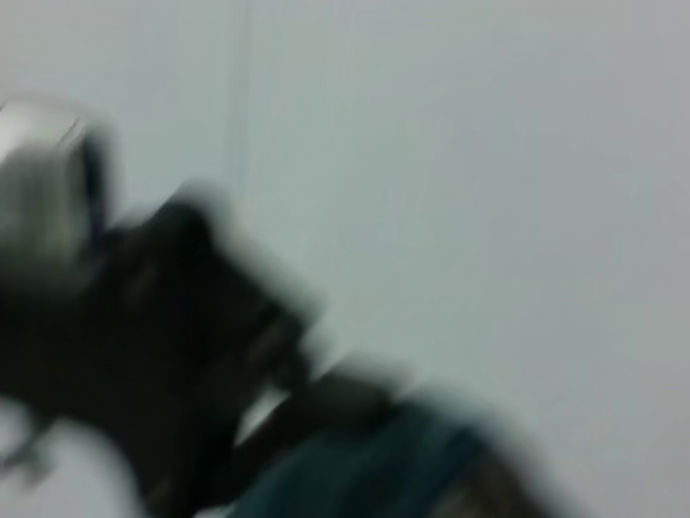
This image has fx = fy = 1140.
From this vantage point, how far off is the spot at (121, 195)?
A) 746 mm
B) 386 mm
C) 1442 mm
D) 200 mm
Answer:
A
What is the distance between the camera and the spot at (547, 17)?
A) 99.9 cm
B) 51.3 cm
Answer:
B
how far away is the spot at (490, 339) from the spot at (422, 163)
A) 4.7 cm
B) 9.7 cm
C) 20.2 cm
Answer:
B
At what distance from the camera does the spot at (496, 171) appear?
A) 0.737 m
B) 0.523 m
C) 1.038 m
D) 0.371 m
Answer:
B
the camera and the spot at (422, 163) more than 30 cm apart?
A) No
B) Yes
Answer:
B
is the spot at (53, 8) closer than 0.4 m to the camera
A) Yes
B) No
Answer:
B
